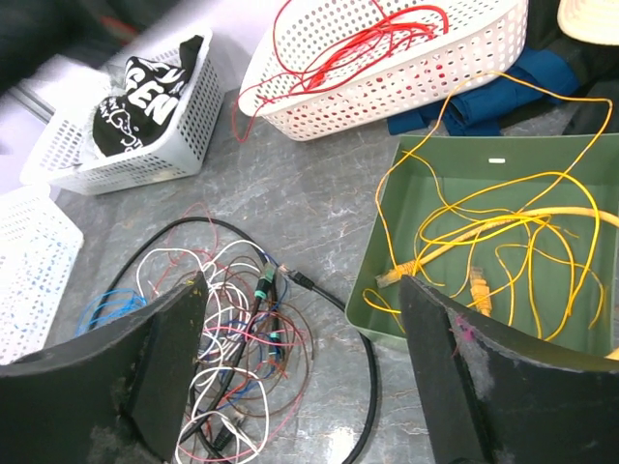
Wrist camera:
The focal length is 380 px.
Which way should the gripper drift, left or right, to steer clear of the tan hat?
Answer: left
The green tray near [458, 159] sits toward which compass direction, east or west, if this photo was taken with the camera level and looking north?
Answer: east
